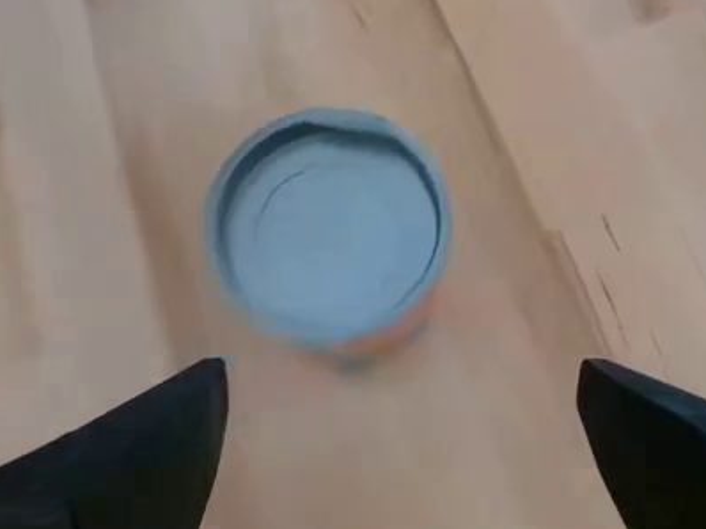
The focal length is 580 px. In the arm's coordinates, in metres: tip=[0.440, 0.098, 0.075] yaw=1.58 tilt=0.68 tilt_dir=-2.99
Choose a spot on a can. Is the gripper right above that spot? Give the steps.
Can: pixel (329, 238)
Going straight down, the gripper lands at: (420, 415)
Offset right in the picture: about -0.022 m
Offset up in the picture: about 0.040 m
Picture right, in the arm's axes = (cos(yaw), sin(yaw)) = (cos(1.58), sin(1.58)) = (-0.009, 1.000)
Picture up, in the arm's axes = (-sin(yaw), cos(yaw)) = (-1.000, -0.009)
Move = offset right * picture right + offset up * picture up = -0.022 * (-0.009, 1.000) + 0.040 * (-1.000, -0.009) = (-0.040, -0.022) m
Goal = tip + move = (0.440, 0.098) + (-0.040, -0.022) = (0.400, 0.076) m
Distance to move = sqrt((-0.040)^2 + (-0.022)^2) = 0.046 m
Lined up (within 0.02 m)? 0.046 >= 0.02, so no
